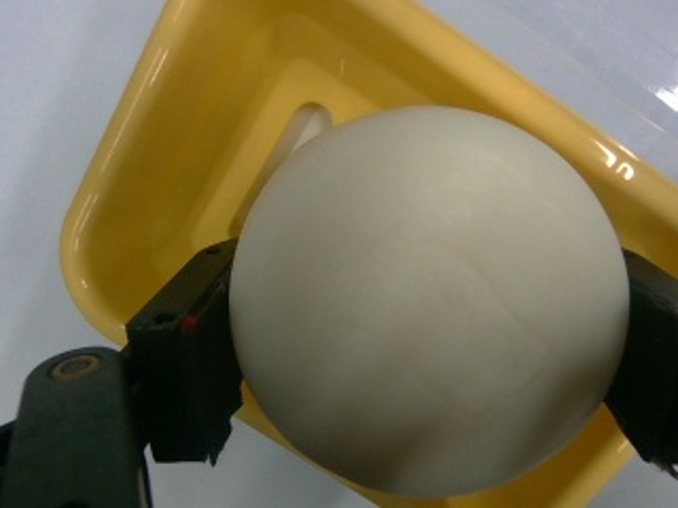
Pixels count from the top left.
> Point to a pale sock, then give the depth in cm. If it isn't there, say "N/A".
N/A
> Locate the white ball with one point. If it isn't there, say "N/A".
x=431, y=303
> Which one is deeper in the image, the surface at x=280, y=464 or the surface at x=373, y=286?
The surface at x=280, y=464
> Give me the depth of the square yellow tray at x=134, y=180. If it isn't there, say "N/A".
About 10.6 centimeters
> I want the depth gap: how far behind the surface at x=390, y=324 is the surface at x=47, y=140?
About 7.2 centimeters
